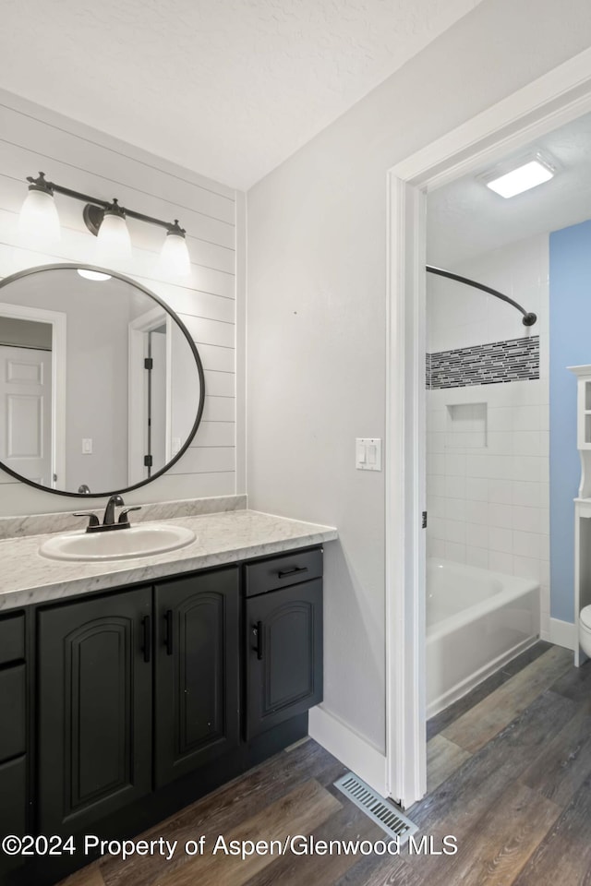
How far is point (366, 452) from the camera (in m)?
1.597
